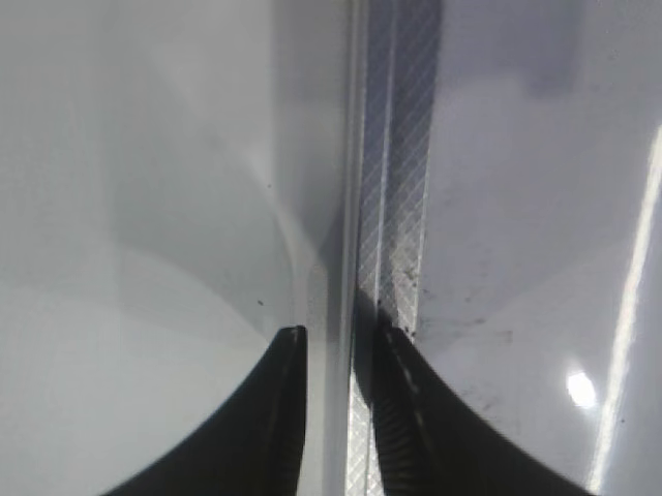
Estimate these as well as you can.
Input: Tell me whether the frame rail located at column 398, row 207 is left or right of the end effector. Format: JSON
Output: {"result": "right"}
